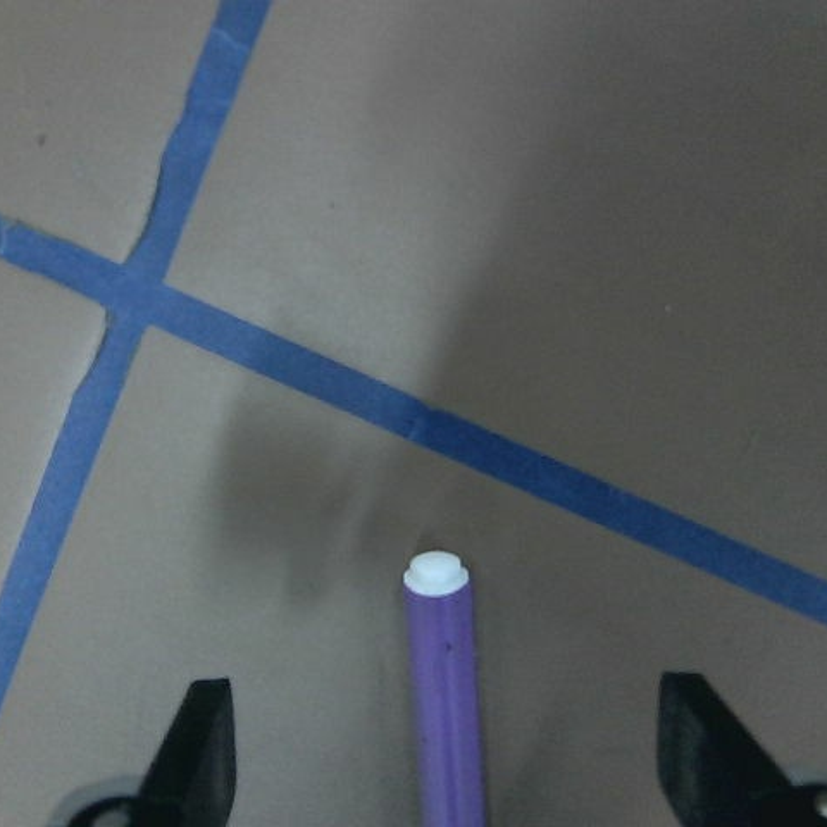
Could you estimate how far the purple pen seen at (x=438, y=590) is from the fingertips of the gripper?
The gap is 27 millimetres.
